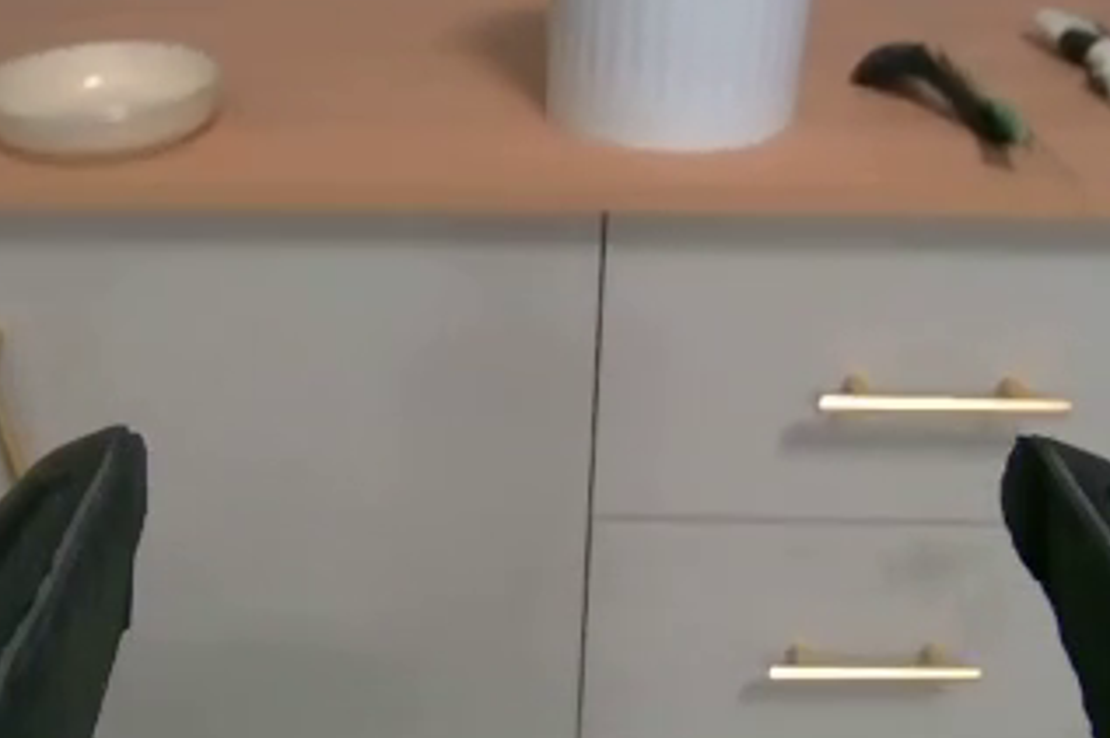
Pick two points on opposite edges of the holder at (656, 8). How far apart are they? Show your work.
Actual size ≈ 12.9 cm
Edges: (551, 8), (807, 8)
Apparent size = 807 − 551 = 256 px
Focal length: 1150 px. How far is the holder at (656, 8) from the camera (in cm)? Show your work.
Distance from the camera = focal length × actual size / apparent size = 1150 × 12.9 / 256 = 57.9 cm
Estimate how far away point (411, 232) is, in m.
0.597
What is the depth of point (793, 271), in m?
0.607
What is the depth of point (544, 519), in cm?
71.5
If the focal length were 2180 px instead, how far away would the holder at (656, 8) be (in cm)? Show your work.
Distance from the camera = focal length × actual size / apparent size = 2180 × 12.9 / 256 = 109.9 cm
